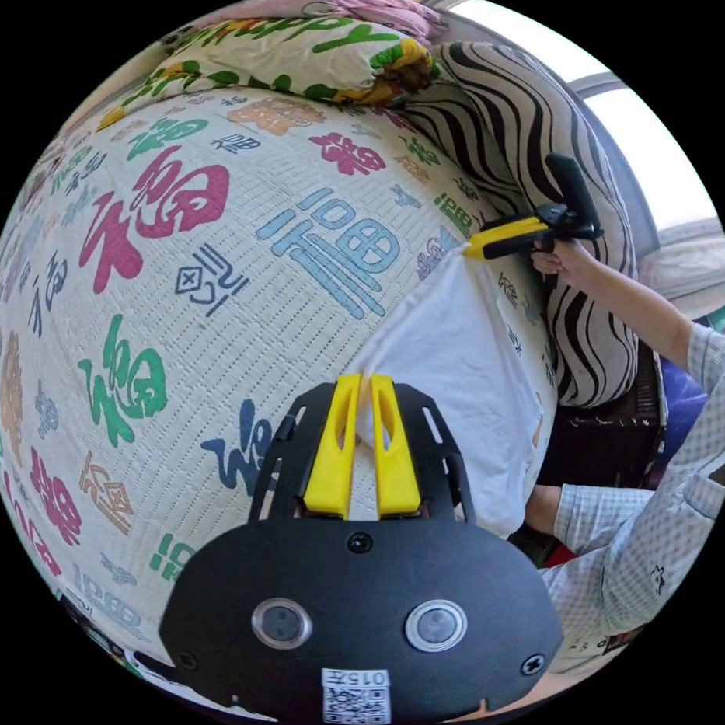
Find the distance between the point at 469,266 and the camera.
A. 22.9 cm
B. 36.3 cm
B
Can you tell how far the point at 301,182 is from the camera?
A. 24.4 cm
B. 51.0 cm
A
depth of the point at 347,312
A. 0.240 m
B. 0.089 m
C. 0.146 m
A
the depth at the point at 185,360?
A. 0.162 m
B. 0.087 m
A
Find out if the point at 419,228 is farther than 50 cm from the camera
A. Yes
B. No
B
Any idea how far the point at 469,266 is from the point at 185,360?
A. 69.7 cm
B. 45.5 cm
B
